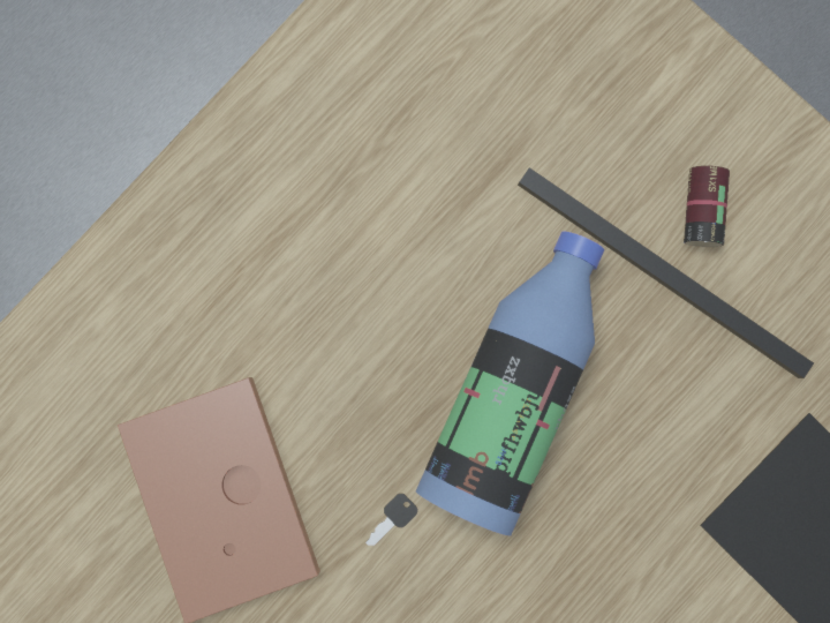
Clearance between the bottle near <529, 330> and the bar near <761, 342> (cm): 1.4
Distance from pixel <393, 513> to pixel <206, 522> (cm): 12.1
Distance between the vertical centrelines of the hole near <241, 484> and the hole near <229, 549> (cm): 4.2
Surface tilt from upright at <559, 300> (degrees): 62
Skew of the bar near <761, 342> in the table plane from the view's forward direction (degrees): 55
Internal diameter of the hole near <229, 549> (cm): 0.8
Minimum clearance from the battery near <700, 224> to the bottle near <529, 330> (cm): 6.0
